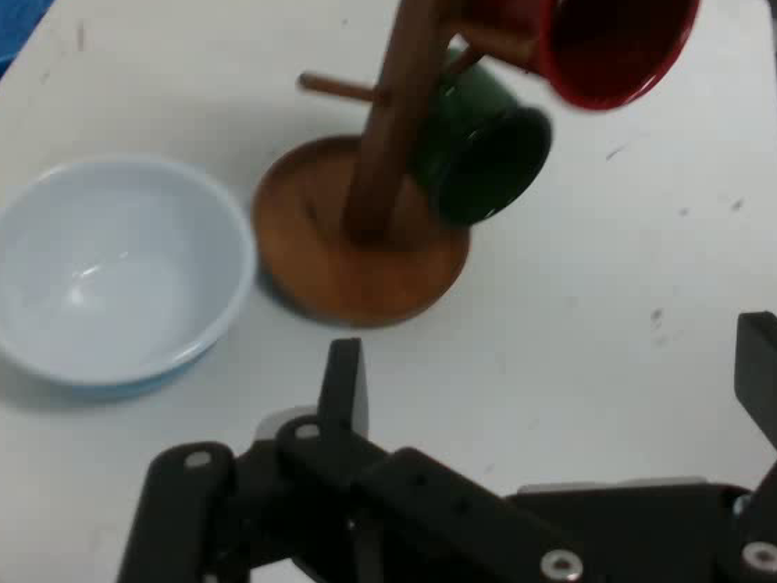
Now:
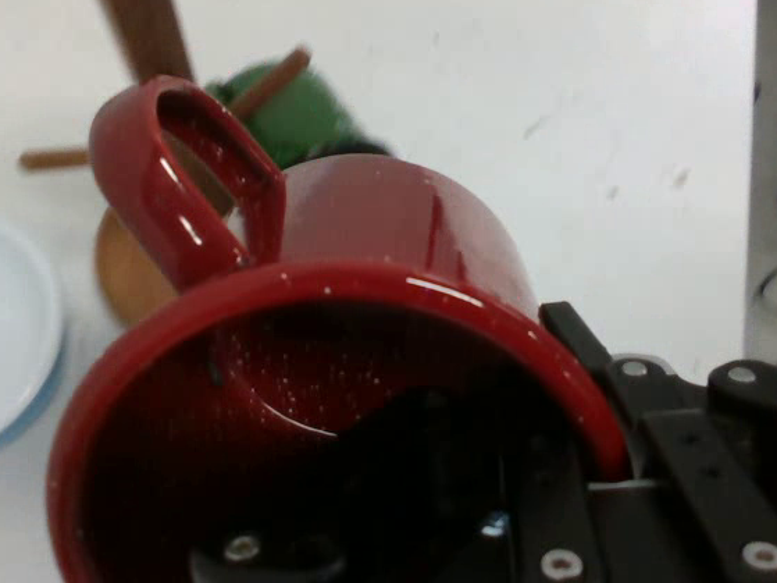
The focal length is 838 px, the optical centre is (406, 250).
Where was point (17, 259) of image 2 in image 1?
[203, 205]
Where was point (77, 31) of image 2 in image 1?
[207, 38]
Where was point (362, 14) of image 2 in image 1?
hidden
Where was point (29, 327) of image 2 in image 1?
[202, 272]
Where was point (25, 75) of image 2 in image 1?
[162, 69]
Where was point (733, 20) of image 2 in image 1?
[759, 88]
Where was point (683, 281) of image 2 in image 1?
[749, 285]
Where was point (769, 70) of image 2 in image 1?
hidden
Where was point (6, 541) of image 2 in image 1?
hidden
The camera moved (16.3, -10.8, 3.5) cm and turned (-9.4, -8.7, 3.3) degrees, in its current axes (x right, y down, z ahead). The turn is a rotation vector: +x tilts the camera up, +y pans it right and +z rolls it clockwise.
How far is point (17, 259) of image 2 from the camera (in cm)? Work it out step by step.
Match in image 1: (203, 205)
Lens distortion: small
Without the rotation = (203, 205) rotated by (9.4, 8.7, -3.3) degrees = (325, 76)
Disparity in x = 325 - 17 = 308 px
Pixels from centre = 325 - 406 = -81 px
Depth = (focal length * move right - pixels from centre * move ahead) / disparity = (838 * 16.3 - (-81) * 3.5) / 308 = (13659.4 - (-283.5)) / 308 = 13942.9 / 308 = 45.3 cm
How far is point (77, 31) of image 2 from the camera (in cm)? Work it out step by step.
Match in image 1: (207, 38)
Lens distortion: small
Without the rotation = (207, 38) rotated by (9.4, 8.7, -3.3) degrees = (314, -100)
Disparity in x = 314 - 77 = 237 px
Pixels from centre = 314 - 406 = -92 px
Depth = (focal length * move right - pixels from centre * move ahead) / disparity = (838 * 16.3 - (-92) * 3.5) / 237 = (13659.4 - (-322)) / 237 = 13981.4 / 237 = 59.0 cm
